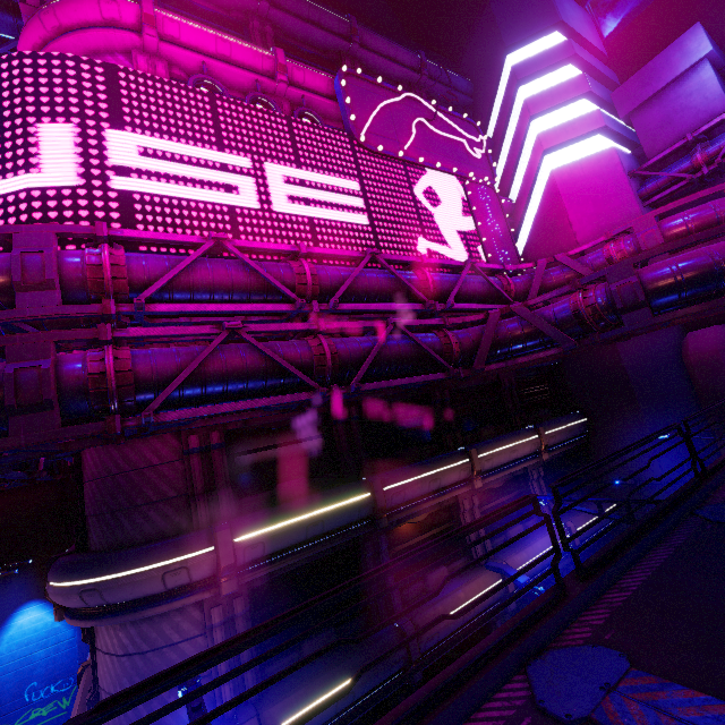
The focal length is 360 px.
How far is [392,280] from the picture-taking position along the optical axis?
12898 millimetres

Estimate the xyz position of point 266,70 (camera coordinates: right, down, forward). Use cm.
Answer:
(-418, -1274, 1583)

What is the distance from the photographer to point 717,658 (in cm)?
327

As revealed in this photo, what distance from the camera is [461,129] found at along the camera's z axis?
20.5 metres

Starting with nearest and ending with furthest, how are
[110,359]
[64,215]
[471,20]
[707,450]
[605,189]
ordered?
[110,359] < [64,215] < [707,450] < [605,189] < [471,20]

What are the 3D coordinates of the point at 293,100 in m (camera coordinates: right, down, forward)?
(-3.19, -12.22, 16.89)

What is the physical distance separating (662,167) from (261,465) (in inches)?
1037

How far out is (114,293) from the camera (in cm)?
848

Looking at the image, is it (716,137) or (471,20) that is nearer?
(716,137)

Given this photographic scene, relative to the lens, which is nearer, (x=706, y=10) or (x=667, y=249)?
(x=667, y=249)

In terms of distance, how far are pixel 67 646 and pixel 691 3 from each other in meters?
51.4

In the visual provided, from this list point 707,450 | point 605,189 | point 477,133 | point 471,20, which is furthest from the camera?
point 471,20

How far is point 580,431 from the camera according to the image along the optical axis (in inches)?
790

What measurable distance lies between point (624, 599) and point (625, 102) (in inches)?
1043

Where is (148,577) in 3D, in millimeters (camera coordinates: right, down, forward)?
(-5334, 5362, 9055)

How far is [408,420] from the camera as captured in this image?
15.7 metres

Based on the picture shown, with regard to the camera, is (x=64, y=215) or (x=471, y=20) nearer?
(x=64, y=215)

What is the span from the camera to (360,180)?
606 inches

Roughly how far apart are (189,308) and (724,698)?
10.1 meters

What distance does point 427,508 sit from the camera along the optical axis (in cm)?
1478

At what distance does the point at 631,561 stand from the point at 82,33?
21.2m

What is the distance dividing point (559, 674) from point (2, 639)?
24.7 meters

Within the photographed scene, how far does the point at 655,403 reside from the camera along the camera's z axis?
18.3 m
